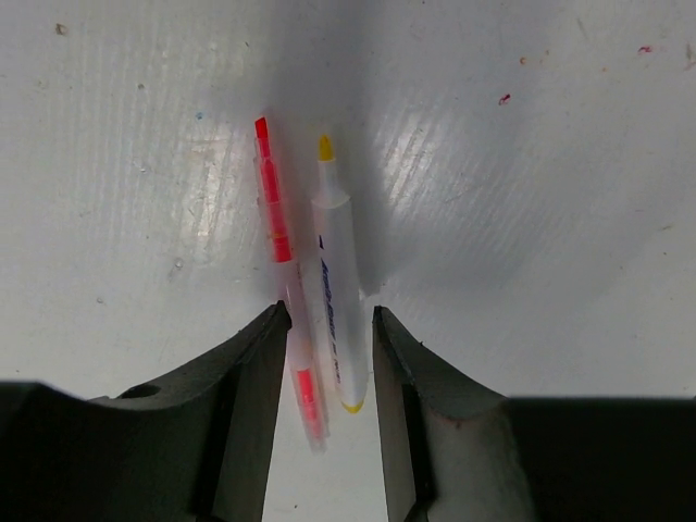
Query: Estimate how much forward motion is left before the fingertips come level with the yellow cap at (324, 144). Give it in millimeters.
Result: 30mm.
